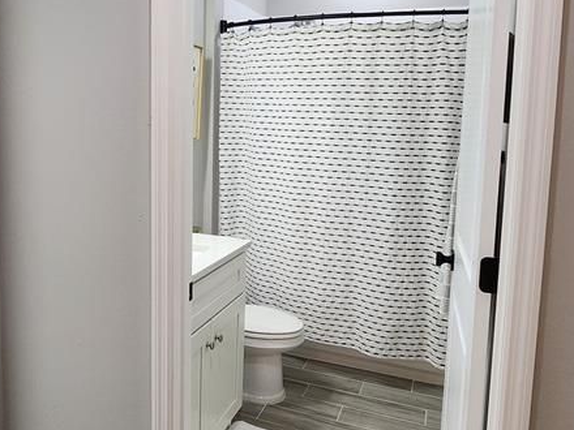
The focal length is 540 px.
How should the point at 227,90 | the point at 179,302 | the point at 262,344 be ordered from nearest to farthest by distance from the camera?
1. the point at 179,302
2. the point at 262,344
3. the point at 227,90

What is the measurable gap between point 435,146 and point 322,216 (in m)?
0.68

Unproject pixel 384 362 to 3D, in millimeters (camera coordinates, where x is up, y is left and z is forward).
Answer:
(-813, -507, 3163)

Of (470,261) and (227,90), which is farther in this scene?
(227,90)

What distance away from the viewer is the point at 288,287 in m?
3.14

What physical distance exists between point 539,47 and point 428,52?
5.58ft

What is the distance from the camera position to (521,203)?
1.19m

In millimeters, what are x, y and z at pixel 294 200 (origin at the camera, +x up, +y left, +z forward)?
(91, -16, 3049)

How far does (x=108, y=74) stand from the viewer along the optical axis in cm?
143

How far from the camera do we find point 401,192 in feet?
9.50

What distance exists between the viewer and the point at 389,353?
9.95ft

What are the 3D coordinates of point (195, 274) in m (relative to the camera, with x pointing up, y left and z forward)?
(-0.20, 0.32, 1.79)

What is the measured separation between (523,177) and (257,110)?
6.68 ft

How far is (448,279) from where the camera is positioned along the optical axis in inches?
86.7

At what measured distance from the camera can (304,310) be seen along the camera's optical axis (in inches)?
123

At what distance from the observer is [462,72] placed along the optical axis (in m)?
2.71

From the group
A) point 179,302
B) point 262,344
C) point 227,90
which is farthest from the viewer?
point 227,90

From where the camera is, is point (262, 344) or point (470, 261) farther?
point (262, 344)

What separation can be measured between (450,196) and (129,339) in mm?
1859

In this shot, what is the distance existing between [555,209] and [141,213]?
99cm

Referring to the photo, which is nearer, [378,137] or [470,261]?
[470,261]

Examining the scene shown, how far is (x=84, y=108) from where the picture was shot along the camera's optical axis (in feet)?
4.83

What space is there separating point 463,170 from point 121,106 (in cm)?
116
